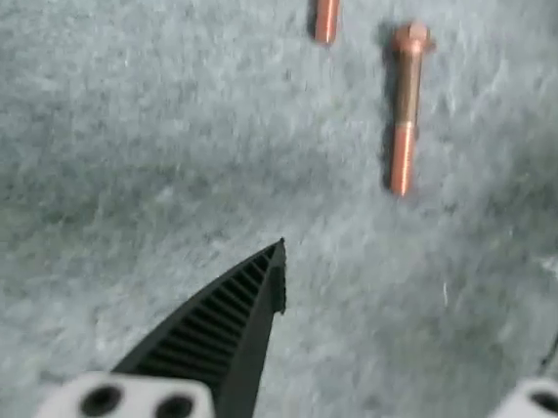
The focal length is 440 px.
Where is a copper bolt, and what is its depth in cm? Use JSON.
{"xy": [413, 42], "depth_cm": 18.6}
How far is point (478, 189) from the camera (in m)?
0.192
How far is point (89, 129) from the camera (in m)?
0.187
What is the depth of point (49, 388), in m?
0.176
